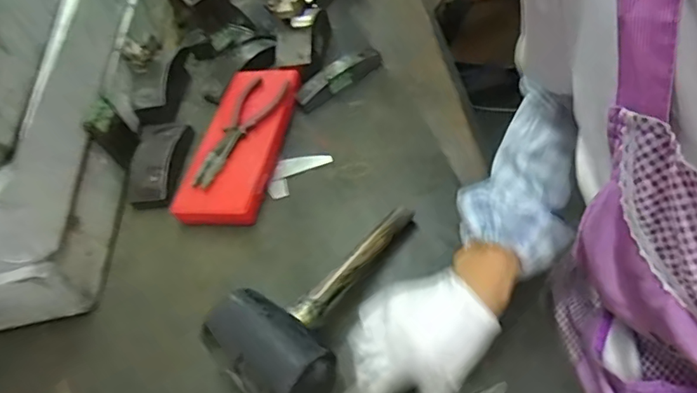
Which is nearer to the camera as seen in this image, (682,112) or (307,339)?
(682,112)

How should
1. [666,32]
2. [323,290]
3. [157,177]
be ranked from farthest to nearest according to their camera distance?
[157,177], [323,290], [666,32]

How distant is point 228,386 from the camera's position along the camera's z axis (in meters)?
0.495

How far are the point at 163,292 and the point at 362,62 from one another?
1.334 ft

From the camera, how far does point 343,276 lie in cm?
50.7

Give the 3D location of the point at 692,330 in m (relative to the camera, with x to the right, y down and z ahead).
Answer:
(0.183, 0.071, 0.257)

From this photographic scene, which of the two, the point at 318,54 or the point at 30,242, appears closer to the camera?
the point at 30,242

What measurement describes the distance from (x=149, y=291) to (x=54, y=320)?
104mm

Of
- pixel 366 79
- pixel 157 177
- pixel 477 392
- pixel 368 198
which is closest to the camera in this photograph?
pixel 477 392

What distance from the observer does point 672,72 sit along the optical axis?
219 mm

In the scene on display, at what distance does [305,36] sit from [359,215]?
0.327 metres

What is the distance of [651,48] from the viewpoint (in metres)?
0.220

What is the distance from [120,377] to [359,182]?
1.052 feet

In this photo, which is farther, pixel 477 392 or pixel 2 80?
pixel 2 80

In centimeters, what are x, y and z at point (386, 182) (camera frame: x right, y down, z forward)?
(4.8, -1.7, 61.5)

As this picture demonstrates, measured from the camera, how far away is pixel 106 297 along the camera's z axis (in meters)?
0.612

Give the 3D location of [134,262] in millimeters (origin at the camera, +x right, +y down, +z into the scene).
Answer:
(-249, 77, 632)

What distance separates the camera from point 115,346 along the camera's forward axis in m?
0.566

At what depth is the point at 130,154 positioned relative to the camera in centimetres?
69.2

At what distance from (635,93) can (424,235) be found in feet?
1.101

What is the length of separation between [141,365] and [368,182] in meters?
0.307

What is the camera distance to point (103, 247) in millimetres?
638

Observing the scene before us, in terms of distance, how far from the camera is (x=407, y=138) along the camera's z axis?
659 mm
